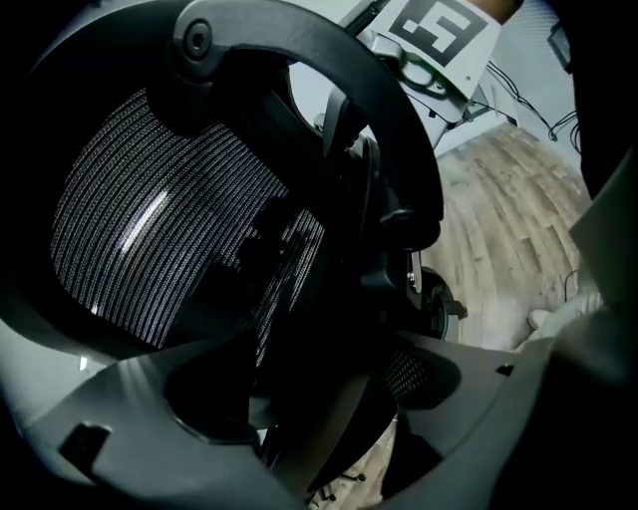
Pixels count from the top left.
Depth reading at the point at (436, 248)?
99.7 centimetres
